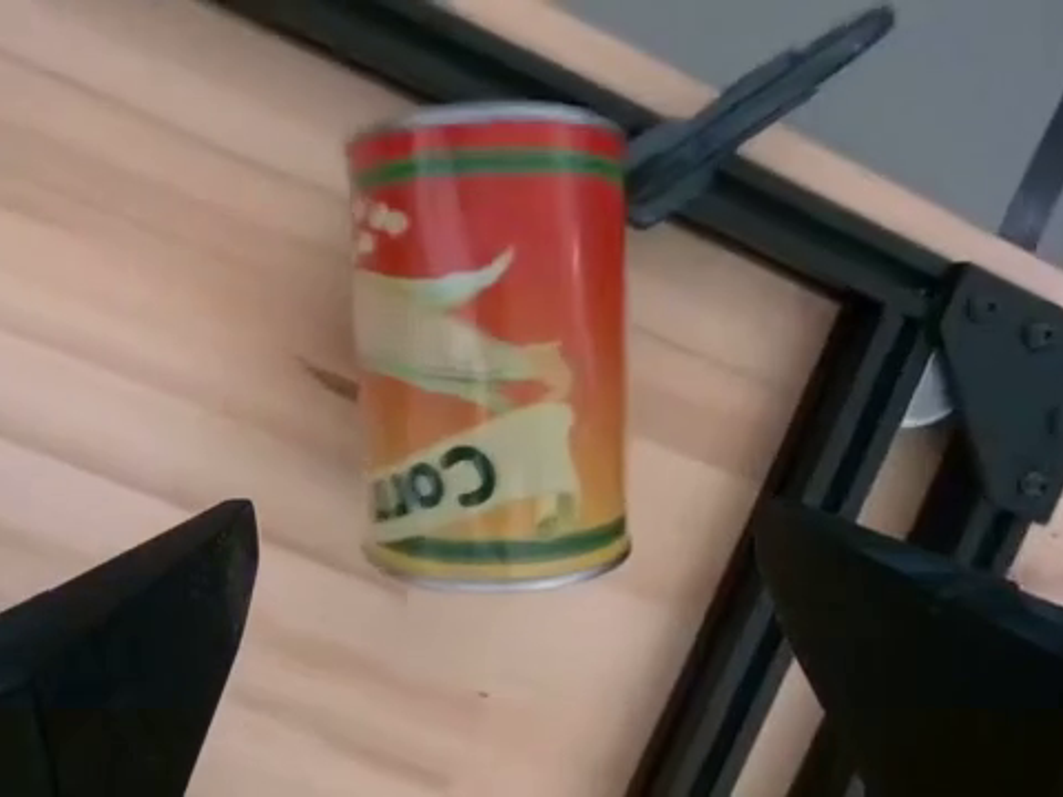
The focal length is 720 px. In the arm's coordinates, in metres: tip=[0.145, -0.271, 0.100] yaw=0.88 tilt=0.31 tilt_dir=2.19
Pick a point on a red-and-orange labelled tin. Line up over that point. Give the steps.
Red-and-orange labelled tin: at (490, 350)
Spot straight below the gripper: (488, 486)
Offset right in the picture ~ 0.000 m
Offset up in the picture ~ 0.028 m
Picture right, in the arm's axes = (cos(yaw), sin(yaw)) = (cos(0.88), sin(0.88)) = (0.637, 0.771)
Picture up, in the arm's axes = (-sin(yaw), cos(yaw)) = (-0.771, 0.637)
Move = offset right * picture right + offset up * picture up = 0.000 * (0.637, 0.771) + 0.028 * (-0.771, 0.637) = (-0.022, 0.018) m
New position = tip + move = (0.145, -0.271) + (-0.022, 0.018) = (0.123, -0.253) m
Distance to move = sqrt((-0.022)**2 + 0.018**2) = 0.028 m
Lined up to begin with (within 0.02 m)? 0.028 >= 0.02, so no
